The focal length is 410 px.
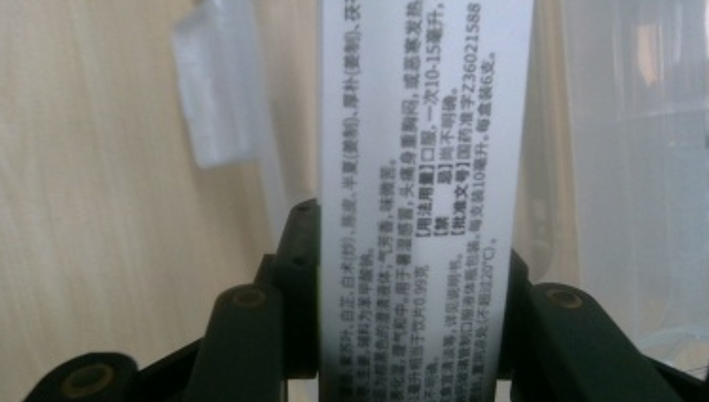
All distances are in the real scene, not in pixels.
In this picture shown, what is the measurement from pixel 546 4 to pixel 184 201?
26.8 centimetres

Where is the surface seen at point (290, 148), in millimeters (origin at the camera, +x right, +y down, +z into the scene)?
(-41, -33, 263)

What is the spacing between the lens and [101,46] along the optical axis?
237mm

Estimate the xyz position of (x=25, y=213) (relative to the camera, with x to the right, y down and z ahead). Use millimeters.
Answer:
(-200, 8, 243)

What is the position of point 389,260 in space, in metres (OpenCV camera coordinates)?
(0.006, 0.010, 0.066)

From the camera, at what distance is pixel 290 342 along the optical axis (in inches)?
3.04

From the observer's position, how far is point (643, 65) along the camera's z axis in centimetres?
29.4

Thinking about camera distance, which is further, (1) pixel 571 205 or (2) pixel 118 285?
(1) pixel 571 205

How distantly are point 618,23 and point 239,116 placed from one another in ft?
0.889

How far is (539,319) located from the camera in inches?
2.69

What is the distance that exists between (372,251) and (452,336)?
21mm

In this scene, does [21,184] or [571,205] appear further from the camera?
[571,205]

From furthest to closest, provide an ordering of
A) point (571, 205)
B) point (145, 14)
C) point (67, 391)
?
point (571, 205) → point (145, 14) → point (67, 391)

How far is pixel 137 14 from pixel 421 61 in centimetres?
24.1

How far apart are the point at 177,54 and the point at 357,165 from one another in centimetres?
17.2

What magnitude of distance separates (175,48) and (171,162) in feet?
0.263

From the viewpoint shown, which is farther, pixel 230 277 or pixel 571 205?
pixel 571 205

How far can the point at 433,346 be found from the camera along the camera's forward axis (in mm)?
71

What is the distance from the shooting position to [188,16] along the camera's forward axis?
0.183 m

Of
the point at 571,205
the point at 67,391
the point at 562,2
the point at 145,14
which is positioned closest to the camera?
the point at 67,391

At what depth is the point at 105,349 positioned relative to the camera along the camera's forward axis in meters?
0.270

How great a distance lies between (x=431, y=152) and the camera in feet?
0.208

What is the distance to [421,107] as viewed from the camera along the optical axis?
6.2 centimetres
